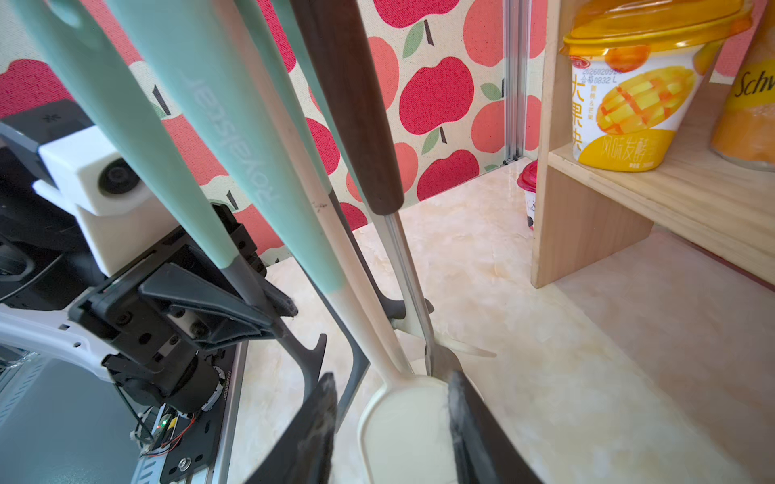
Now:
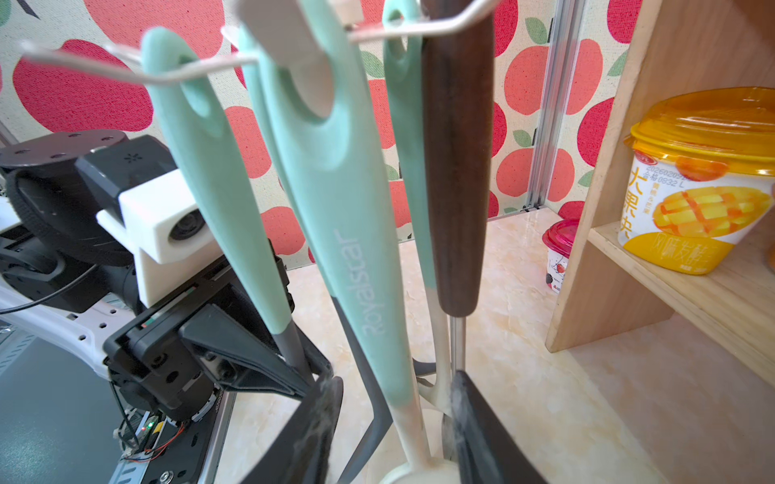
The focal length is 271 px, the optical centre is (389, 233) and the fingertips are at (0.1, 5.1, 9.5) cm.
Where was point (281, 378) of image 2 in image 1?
[243, 317]
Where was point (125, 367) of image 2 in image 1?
[94, 331]
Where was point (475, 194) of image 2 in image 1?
[358, 69]
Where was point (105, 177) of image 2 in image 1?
[23, 135]
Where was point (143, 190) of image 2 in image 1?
[63, 143]
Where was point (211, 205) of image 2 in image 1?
[112, 128]
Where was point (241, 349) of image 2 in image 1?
[202, 297]
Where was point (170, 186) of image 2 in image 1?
[91, 139]
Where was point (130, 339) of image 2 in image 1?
[92, 303]
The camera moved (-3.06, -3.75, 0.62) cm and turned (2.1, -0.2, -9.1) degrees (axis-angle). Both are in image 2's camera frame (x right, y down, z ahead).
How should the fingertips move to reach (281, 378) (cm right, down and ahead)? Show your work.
Match in image 1: (243, 317)
Lens distortion: small
Without the rotation = (243, 317) rotated by (-2.1, 0.2, 9.1) degrees = (230, 303)
Disparity in y = 303 - 378 = -75 px
Pixels from centre = 303 - 233 = 70 px
Depth = (focal length · move down - pixels from centre · move ahead) / disparity = (271 · (-3.75) - 70 · 0.62) / (-75) = (-1016.25 - 43.4) / (-75) = -1059.65 / (-75) = 14.1 cm
Right of the camera ≈ -5.6 cm
Down from the camera ≈ 7.1 cm
From the fingertips = (right, down, depth) - fingertips = (-5.6, 7.1, 14.1) - (0.1, 5.1, 9.5) = (-5.7, 2.0, 4.6) cm
Would the fingertips close on that exact spot? no
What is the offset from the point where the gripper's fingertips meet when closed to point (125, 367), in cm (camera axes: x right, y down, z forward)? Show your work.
Match in image 1: (94, 331)
Lens distortion: small
Without the rotation = (94, 331) rotated by (-2.1, 0.2, 9.1) degrees = (80, 293)
Disparity in y = 293 - 367 = -74 px
Pixels from centre = 293 - 233 = 60 px
Depth = (focal length · move down - pixels from centre · move ahead) / disparity = (271 · (-3.75) - 60 · 0.62) / (-74) = (-1016.25 - 37.2) / (-74) = -1053.45 / (-74) = 14.2 cm
Right of the camera ≈ -13.8 cm
Down from the camera ≈ 6.6 cm
From the fingertips = (right, down, depth) - fingertips = (-13.8, 6.6, 14.2) - (0.1, 5.1, 9.5) = (-13.9, 1.5, 4.7) cm
Would the fingertips close on that exact spot? no
